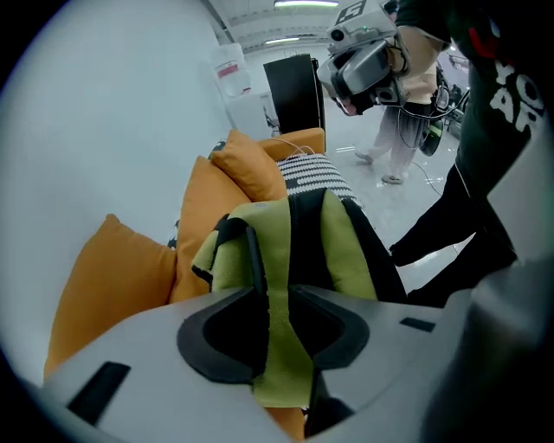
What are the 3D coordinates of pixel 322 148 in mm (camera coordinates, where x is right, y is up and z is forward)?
(245, 394, 630)

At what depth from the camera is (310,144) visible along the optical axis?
0.604 meters

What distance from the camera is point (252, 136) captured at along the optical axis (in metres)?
0.839

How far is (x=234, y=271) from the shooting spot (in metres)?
0.103

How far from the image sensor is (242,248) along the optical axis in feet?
0.356

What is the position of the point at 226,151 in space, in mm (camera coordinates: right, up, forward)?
(-152, 209, 351)

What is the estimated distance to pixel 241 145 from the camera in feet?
1.323

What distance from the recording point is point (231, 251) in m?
0.108

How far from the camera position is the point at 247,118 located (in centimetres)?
74.6

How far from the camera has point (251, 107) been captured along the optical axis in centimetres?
70.3

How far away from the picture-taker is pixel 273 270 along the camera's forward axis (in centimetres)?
10.5
